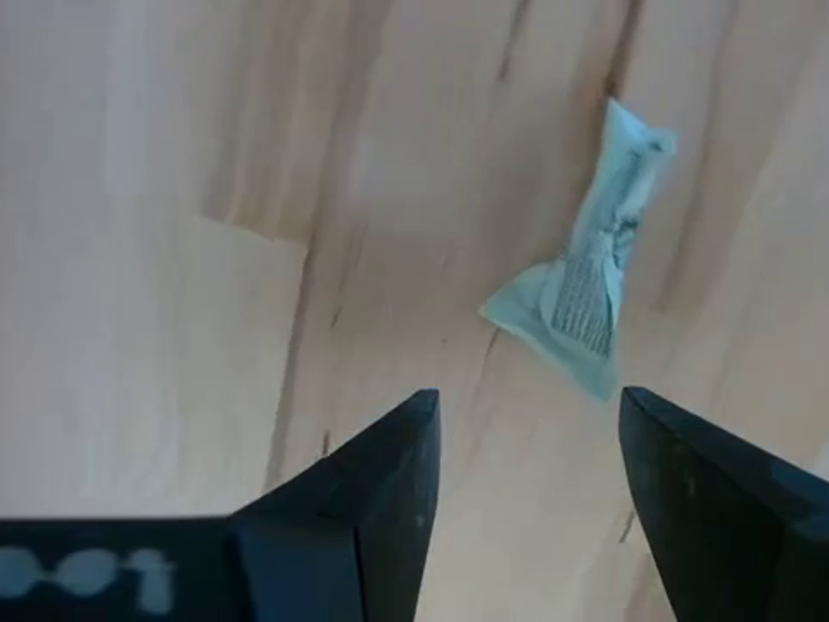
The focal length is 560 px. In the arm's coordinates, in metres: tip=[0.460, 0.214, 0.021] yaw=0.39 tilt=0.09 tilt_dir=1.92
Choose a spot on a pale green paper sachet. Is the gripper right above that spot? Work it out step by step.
Pale green paper sachet: pixel (556, 308)
Spot straight below the gripper: (529, 377)
Offset right in the picture ~ 0.004 m
Offset up in the picture ~ 0.019 m
Picture right, in the arm's axes = (cos(yaw), sin(yaw)) = (cos(0.39), sin(0.39)) = (0.925, 0.380)
Picture up, in the arm's axes = (-sin(yaw), cos(yaw)) = (-0.380, 0.925)
Move = offset right * picture right + offset up * picture up = 0.004 * (0.925, 0.380) + 0.019 * (-0.380, 0.925) = (-0.004, 0.019) m
Target = tip + move = (0.460, 0.214) + (-0.004, 0.019) = (0.456, 0.233) m
Length of the move = sqrt((-0.004)**2 + 0.019**2) = 0.019 m
Lined up (within 0.02 m)? 0.019 < 0.02, so yes
